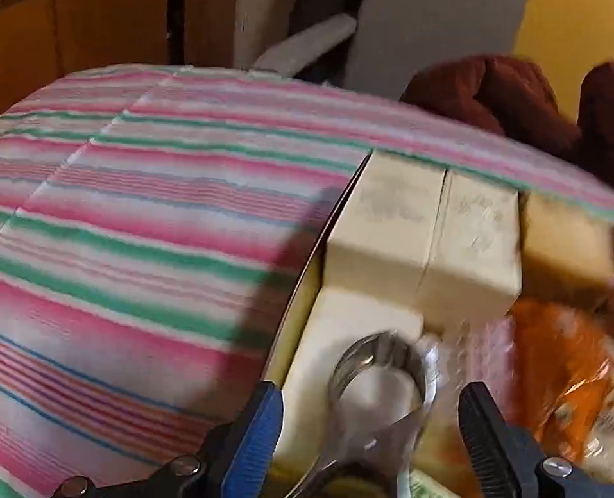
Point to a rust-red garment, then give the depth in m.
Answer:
(539, 106), 0.392 m

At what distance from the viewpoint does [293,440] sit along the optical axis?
0.14 metres

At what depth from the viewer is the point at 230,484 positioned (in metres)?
0.07

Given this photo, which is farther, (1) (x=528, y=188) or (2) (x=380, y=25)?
(2) (x=380, y=25)

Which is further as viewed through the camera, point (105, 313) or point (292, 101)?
point (292, 101)

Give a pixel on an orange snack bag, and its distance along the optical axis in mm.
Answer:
[565, 382], 127 mm

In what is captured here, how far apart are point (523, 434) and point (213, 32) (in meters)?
1.31

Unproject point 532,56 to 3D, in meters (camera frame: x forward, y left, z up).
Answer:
(0.726, -0.495, 0.465)

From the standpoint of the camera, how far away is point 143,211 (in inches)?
10.94

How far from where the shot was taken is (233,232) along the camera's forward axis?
0.27 metres

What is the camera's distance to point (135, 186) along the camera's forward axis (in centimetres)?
29.9

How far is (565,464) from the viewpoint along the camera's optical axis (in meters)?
0.06

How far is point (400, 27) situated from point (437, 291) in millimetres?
840

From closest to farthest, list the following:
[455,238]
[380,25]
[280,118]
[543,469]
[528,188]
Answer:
1. [543,469]
2. [455,238]
3. [528,188]
4. [280,118]
5. [380,25]

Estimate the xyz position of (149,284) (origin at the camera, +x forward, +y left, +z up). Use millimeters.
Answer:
(229, 98, -20)

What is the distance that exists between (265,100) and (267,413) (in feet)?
1.28

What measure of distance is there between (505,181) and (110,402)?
0.36 metres

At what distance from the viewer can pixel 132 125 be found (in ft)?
1.23

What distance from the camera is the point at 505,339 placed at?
0.17 meters
